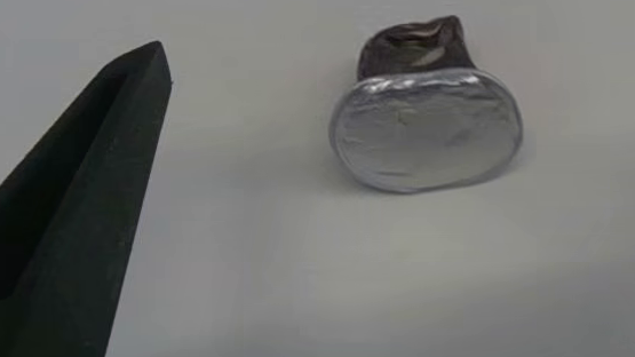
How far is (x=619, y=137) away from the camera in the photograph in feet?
0.504

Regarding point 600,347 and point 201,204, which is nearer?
point 600,347

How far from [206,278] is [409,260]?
4.4 cm

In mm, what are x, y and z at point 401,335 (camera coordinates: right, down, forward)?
(18, 32, 154)

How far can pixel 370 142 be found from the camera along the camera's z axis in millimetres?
142

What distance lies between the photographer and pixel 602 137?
0.154 metres

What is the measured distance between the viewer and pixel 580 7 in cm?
16.1

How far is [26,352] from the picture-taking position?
0.248 ft

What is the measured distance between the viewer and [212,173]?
0.169 metres

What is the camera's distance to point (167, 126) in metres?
0.174

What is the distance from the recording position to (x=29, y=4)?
0.188 m

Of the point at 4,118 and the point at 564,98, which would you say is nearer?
the point at 564,98

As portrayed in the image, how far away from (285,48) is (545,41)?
60 mm

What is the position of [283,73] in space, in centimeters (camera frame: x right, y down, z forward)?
(-0.8, -2.4, 17.1)

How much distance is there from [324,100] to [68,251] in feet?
0.300

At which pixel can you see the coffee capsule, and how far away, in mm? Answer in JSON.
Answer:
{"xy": [423, 117], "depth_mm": 136}

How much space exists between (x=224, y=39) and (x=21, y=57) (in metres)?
0.050
